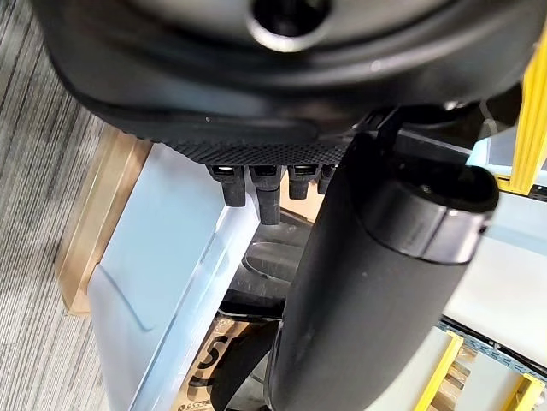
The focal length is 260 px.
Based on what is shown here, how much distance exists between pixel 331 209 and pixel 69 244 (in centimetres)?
63.0

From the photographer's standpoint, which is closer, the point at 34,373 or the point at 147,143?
the point at 147,143

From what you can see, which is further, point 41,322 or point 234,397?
point 41,322

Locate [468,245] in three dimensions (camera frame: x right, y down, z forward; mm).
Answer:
(36, 6, 50)

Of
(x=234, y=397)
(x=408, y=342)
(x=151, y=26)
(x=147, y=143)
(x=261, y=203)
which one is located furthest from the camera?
(x=147, y=143)

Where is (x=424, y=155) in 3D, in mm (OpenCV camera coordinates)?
(29, -12, 53)

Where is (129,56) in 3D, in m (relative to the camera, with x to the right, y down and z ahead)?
(-0.027, -0.028, 0.046)

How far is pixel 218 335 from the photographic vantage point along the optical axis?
0.29 m

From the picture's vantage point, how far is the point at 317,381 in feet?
0.23

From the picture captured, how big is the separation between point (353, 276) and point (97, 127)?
594 mm

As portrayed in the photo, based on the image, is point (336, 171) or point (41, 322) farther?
point (41, 322)

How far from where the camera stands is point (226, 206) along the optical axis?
224mm

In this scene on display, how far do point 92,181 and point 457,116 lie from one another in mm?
615

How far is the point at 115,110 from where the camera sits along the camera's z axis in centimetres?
5.5

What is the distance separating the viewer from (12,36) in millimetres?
376

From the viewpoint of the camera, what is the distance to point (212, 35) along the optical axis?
4.3 cm

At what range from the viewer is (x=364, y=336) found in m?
0.06

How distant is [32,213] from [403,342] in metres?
0.64

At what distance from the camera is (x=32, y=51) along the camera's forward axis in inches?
15.65

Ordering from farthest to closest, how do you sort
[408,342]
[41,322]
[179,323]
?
1. [41,322]
2. [179,323]
3. [408,342]

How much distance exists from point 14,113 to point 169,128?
561 mm

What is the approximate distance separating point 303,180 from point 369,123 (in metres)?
0.09

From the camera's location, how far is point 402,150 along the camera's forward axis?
0.05 meters
